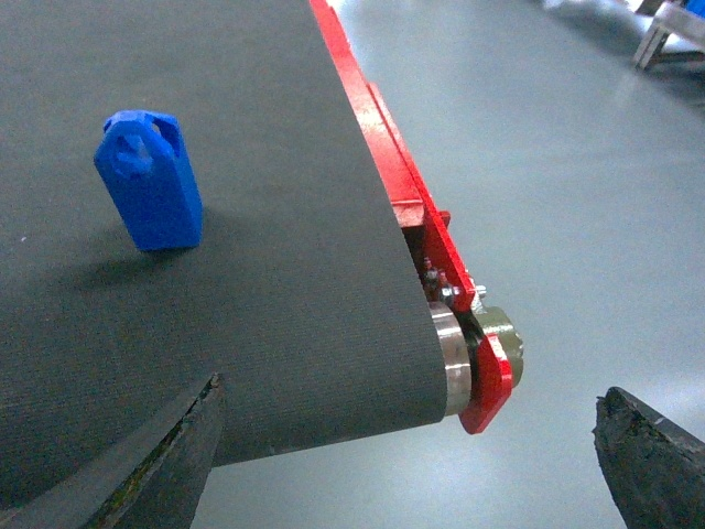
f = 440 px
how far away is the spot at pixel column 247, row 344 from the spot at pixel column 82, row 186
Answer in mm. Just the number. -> 208
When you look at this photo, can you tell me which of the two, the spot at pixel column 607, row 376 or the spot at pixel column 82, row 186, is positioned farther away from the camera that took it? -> spot at pixel column 607, row 376
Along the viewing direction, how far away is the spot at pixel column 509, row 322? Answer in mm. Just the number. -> 313
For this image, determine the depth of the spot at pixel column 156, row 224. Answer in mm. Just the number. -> 302
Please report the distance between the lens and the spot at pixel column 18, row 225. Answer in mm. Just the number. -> 323
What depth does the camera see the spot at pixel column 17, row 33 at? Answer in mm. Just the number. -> 525
